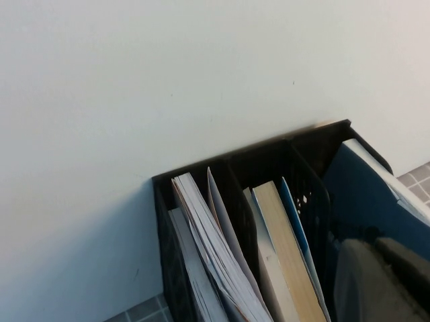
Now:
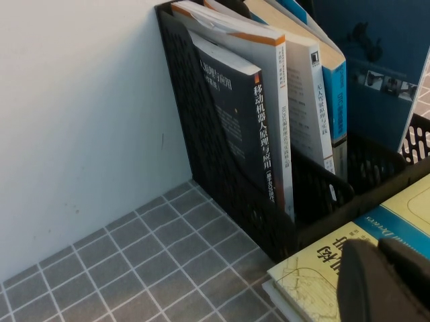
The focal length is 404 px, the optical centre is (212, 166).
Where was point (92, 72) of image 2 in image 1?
[69, 238]
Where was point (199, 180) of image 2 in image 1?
[168, 301]
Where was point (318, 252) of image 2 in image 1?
out of view
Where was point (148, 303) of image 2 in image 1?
out of view
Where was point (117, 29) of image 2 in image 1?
[106, 201]
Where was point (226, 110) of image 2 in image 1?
out of view
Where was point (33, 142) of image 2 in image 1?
out of view
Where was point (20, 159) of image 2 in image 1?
out of view
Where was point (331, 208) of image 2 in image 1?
out of view
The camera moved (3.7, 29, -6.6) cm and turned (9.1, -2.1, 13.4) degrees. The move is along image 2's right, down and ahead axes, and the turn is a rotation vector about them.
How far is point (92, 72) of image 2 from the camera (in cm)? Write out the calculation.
Same point in image 1: (69, 238)
Lens distortion: small
Corrected for the turn = (69, 238) rotated by (-9.1, 2.1, -13.4) degrees = (108, 336)
Parallax in y = 336 − 72 = 264 px
Pixels from centre = 336 − 166 = 170 px
Depth = (focal length × move down − pixels from centre × move ahead) ÷ parallax = (404 × 29 − 170 × (-6.6)) ÷ 264 = (11716 − (-1122)) ÷ 264 = 12838 ÷ 264 = 48.6 cm
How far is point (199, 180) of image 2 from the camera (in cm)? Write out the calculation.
Same point in image 1: (168, 301)
Lens distortion: small
Corrected for the turn = (168, 301) rotated by (-9.1, 2.1, -13.4) degrees = (223, 382)
Parallax in y = 382 − 180 = 202 px
Pixels from centre = 382 − 166 = 216 px
Depth = (focal length × move down − pixels from centre × move ahead) ÷ parallax = (404 × 29 − 216 × (-6.6)) ÷ 202 = (11716 − (-1425.6)) ÷ 202 = 13141.6 ÷ 202 = 65.1 cm
